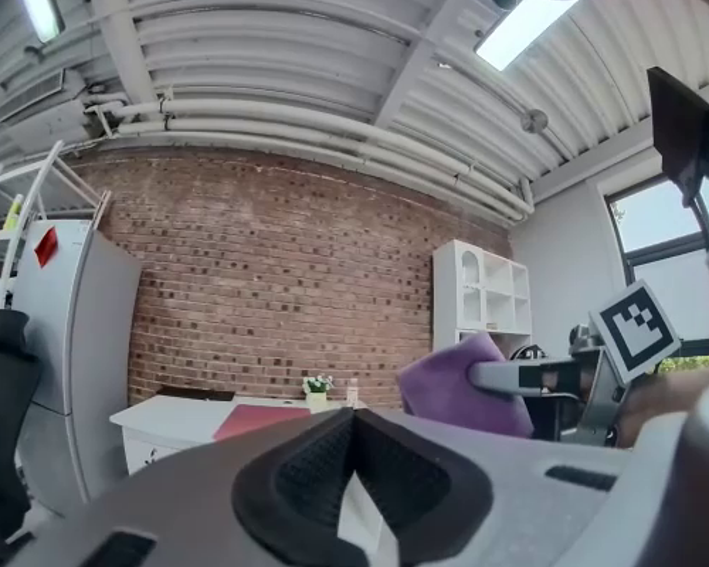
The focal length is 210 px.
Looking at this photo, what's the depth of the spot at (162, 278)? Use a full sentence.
The estimated depth of the spot at (162, 278) from the camera is 110.3 cm.
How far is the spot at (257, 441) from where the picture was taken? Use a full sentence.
The distance between the camera and the spot at (257, 441) comes out to 6.6 cm.
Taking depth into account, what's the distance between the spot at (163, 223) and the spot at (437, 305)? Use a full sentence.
Going straight from the spot at (163, 223) to the spot at (437, 305) covers 208.3 cm.
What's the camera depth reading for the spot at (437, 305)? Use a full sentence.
The distance between the camera and the spot at (437, 305) comes out to 159.1 cm.
